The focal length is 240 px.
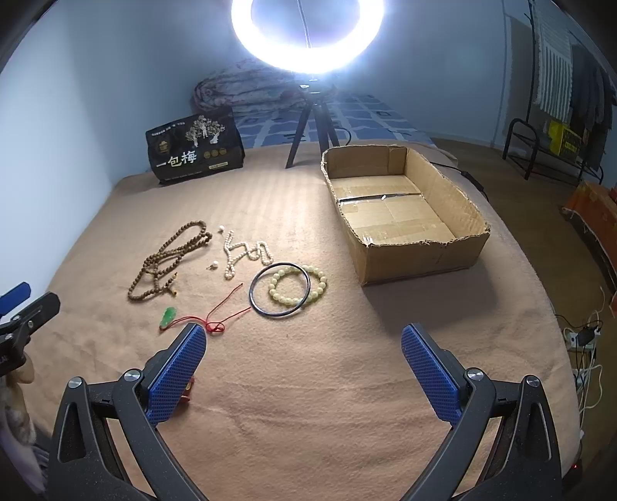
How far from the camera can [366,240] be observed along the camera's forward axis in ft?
0.981

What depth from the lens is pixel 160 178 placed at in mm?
501

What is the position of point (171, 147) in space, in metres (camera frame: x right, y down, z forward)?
(-0.317, -0.261, 0.462)

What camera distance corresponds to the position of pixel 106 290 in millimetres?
292

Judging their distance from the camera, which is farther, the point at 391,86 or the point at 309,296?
the point at 391,86

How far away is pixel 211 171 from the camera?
1.677ft

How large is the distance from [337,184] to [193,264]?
27.0 centimetres

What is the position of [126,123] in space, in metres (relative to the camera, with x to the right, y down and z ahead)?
(-0.623, -0.468, 0.558)

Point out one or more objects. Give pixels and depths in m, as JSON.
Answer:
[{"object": "box", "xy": [401, 216], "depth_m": 0.328}, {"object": "blanket", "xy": [309, 385], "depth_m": 0.191}]

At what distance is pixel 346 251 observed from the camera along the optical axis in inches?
11.75

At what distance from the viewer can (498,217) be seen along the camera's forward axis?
326mm

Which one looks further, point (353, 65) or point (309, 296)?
point (353, 65)

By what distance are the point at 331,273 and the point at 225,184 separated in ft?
1.076

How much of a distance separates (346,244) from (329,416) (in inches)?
8.25

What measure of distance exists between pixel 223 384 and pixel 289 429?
0.250 ft

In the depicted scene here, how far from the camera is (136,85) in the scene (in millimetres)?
545

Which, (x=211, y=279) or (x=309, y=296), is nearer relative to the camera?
(x=309, y=296)

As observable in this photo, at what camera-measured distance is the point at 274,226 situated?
34.8 cm
